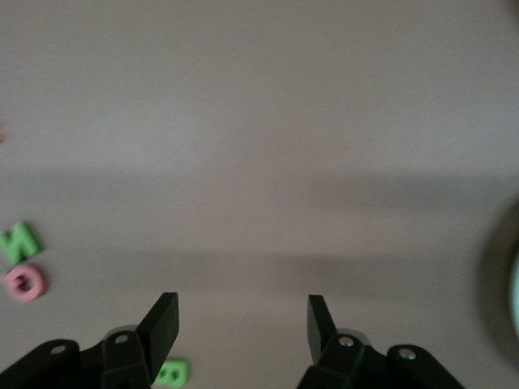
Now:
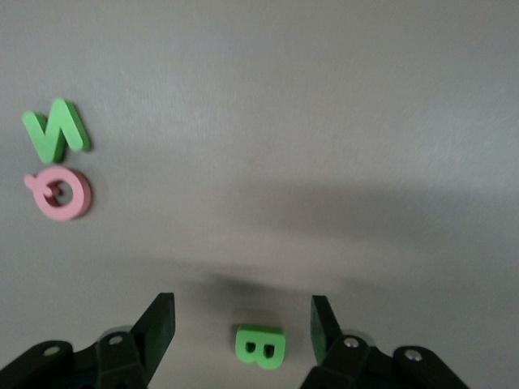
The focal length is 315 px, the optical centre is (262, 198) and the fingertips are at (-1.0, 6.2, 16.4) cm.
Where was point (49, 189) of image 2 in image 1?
[17, 280]
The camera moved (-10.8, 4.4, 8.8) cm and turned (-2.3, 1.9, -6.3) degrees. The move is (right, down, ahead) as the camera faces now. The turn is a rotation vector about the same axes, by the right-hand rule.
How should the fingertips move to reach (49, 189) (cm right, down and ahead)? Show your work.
In image 1: (17, 280)
Lens distortion: small
With the camera's turn undone = (17, 280) rotated by (2.3, -1.9, 6.3) degrees = (-5, 240)
Shift in x = -5 − 49 = -54 px
Pixels from centre = -5 − 262 = -267 px
Depth = (focal length × move right − pixels from centre × move ahead) ÷ shift = (315 × (-10.8) − (-267) × 8.8) ÷ (-54) = (-3402 − (-2349.6)) ÷ (-54) = -1052.4 ÷ (-54) = 19.5 cm
Right of the camera = (x − centre x) × depth ÷ focal length = (49 − 262) × 19.5 ÷ 315 = -13.2 cm
Down from the camera = (y − centre y) × depth ÷ focal length = (189 − 198) × 19.5 ÷ 315 = -0.6 cm
Offset = (right, down, depth) − fingertips = (-13.2, -0.6, 19.5) − (-1.0, 6.2, 16.4) = (-12.2, -6.8, 3.1) cm
Between the fingers? no
